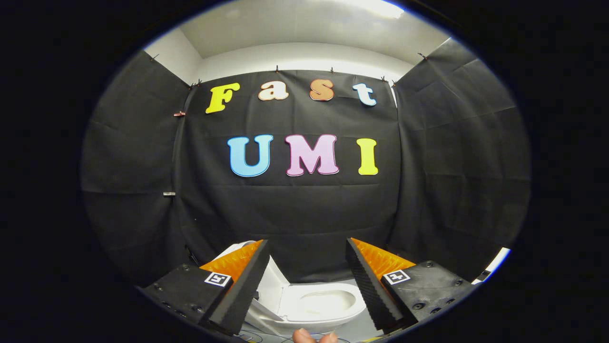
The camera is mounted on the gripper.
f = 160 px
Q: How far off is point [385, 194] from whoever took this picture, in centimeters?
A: 109.4 centimeters
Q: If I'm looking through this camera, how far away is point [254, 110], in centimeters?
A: 101.1 centimeters
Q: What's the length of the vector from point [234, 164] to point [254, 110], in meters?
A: 0.487 meters
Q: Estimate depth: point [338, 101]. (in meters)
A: 1.098 meters
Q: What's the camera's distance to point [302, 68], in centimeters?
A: 109.4 centimeters
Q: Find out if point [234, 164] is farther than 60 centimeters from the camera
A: yes
